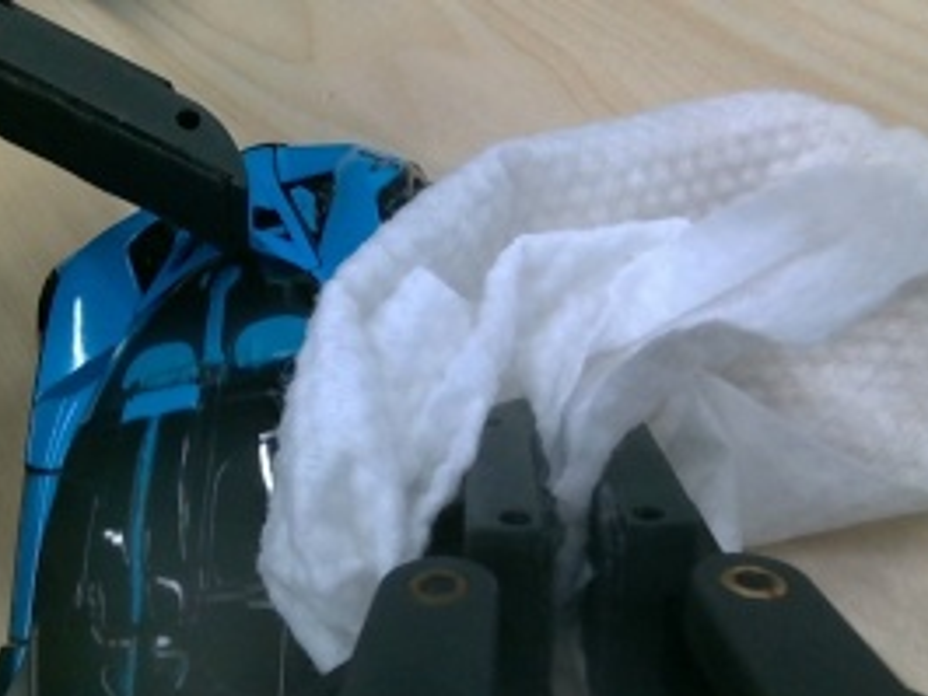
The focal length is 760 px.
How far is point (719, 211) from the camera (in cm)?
8.8
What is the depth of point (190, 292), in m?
0.119
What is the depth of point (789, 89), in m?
0.131
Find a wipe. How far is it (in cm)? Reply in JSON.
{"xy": [877, 313], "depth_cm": 9.4}
